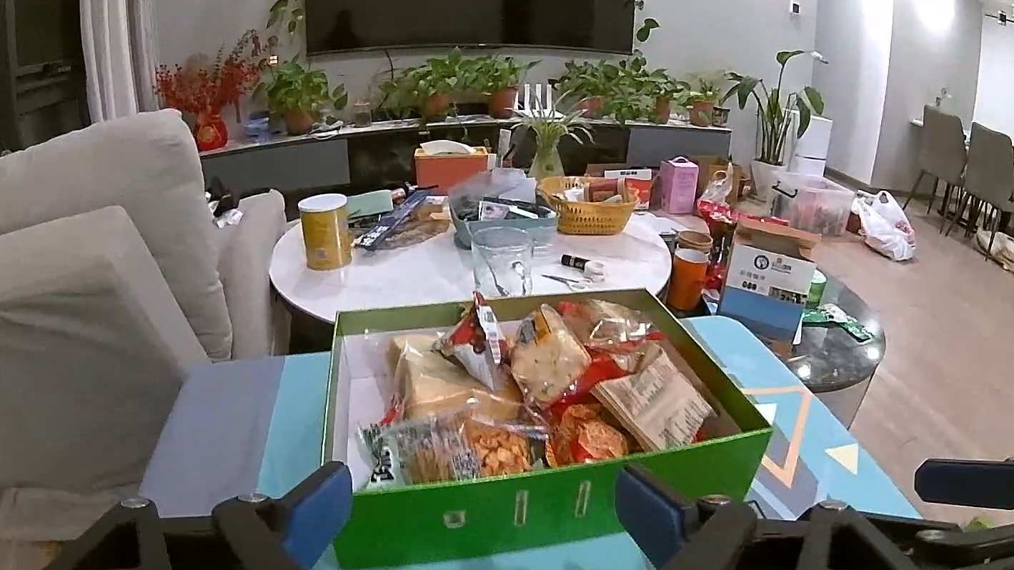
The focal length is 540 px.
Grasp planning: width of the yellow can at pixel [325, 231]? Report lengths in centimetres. approx. 8.2cm
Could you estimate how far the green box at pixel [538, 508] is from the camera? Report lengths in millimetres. approx. 295mm
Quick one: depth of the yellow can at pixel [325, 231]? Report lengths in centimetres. approx. 87.3cm
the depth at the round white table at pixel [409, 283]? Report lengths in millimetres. approx. 859mm
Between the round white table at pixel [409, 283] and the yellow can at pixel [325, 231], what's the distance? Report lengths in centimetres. approx. 17.7cm
